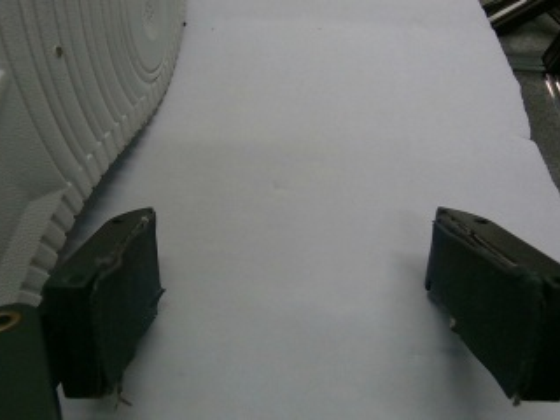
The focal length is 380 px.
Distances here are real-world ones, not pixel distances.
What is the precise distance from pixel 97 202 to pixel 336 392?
3.55 inches

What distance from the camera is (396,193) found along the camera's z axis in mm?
125

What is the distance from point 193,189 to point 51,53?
5.6 centimetres

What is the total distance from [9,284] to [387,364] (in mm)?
88

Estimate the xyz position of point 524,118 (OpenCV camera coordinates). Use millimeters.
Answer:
(90, -34, 145)

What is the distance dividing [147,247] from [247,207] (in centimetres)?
4.4

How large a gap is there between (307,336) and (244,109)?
0.283 feet

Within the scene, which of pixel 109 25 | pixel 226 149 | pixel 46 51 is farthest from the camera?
pixel 226 149

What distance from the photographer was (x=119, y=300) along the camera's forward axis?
0.068 m

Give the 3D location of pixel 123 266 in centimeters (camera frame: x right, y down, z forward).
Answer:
(-2.9, 1.1, 6.9)

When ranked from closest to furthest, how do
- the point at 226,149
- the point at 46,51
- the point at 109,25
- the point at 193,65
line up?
the point at 46,51 < the point at 109,25 < the point at 226,149 < the point at 193,65

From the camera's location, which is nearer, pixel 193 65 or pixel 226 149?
pixel 226 149

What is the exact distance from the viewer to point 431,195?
0.409 feet

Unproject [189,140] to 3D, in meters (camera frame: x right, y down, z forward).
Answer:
(-0.032, -0.025, 0.134)

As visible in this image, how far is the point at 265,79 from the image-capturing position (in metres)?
0.153

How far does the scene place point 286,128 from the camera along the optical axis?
0.456 ft

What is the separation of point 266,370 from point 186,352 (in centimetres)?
2.1

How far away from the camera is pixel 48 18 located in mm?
76

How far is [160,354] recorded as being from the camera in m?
0.095

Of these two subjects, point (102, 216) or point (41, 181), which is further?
point (102, 216)

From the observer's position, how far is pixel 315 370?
9.5 cm

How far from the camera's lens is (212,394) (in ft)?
0.298

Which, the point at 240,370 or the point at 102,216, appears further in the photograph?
the point at 102,216
